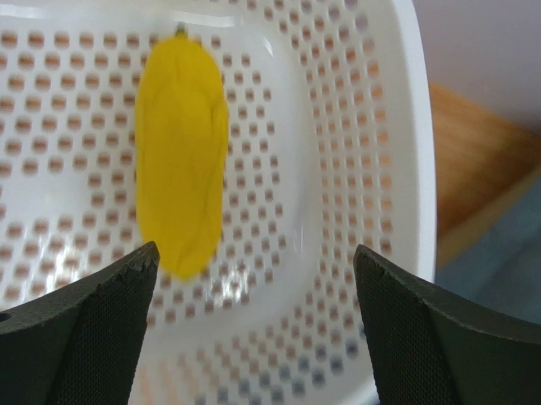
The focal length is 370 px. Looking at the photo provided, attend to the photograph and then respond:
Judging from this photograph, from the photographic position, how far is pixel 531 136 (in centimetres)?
32.7

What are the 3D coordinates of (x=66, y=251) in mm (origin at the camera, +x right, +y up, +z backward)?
(-108, -26, -188)

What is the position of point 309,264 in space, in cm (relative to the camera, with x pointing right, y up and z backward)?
(2.4, -4.0, -23.5)

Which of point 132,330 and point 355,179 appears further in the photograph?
point 355,179

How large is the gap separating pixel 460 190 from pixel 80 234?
27.5 centimetres

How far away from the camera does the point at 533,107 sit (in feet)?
0.954

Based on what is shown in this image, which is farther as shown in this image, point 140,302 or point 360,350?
point 360,350

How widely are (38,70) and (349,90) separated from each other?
16.2cm

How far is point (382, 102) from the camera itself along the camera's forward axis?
0.612ft

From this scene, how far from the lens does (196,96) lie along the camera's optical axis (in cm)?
18.2

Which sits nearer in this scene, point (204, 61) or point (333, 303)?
point (204, 61)

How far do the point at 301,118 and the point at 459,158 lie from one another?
14.7 centimetres

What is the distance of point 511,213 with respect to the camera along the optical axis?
9.98 inches

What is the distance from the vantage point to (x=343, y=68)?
7.91 inches

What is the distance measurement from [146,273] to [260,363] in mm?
97

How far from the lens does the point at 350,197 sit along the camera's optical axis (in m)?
0.213

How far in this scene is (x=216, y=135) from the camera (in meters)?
0.187

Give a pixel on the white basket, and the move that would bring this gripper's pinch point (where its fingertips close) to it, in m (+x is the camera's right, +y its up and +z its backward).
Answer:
(367, 127), offset (0.058, 0.061, -0.049)
